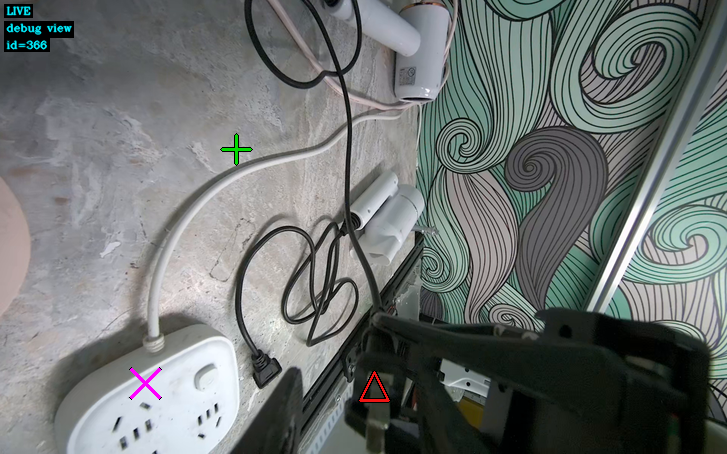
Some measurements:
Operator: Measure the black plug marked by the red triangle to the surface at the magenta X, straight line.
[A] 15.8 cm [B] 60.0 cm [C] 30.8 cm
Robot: [A]
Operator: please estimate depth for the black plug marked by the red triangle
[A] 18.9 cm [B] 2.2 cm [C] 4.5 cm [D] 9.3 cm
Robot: [D]
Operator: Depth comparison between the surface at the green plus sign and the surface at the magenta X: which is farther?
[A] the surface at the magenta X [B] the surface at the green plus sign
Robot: [B]
